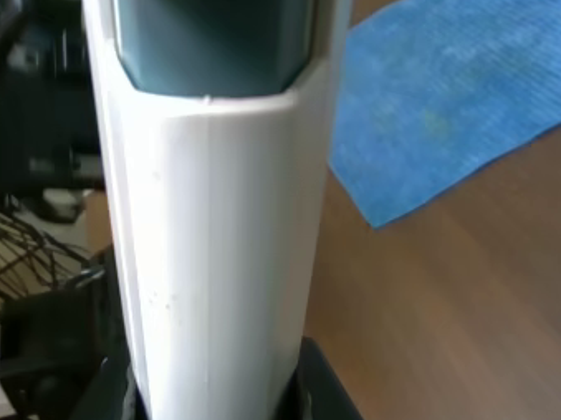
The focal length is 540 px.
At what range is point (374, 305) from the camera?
18.82 inches

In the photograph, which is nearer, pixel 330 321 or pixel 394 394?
pixel 394 394

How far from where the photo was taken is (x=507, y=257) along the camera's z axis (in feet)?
1.509

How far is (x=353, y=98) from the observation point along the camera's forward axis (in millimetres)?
635

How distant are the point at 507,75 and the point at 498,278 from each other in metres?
0.227

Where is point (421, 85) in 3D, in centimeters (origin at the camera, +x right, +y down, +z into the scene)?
(15.0, -13.6, 60.4)

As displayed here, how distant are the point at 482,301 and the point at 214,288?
423 mm

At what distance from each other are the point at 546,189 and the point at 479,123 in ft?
0.315

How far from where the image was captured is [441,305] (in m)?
0.457

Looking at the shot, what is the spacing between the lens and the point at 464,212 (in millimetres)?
497

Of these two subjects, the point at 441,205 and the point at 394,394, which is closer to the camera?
the point at 394,394

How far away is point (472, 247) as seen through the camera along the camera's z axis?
1.562ft

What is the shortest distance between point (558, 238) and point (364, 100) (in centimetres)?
25.8

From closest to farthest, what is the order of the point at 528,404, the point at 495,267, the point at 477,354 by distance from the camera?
the point at 528,404
the point at 477,354
the point at 495,267

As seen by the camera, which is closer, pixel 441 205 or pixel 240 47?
pixel 240 47

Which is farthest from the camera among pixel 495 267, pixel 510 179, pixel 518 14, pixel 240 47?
pixel 518 14

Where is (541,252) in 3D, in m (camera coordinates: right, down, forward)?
(0.201, 0.032, 0.452)

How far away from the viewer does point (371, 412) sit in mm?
430

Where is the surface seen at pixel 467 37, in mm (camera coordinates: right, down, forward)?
(205, -193, 620)

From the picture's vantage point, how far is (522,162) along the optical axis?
0.506m

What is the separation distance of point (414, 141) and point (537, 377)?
0.248m

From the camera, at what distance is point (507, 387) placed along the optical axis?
0.405 m

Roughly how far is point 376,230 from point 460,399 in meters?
0.435
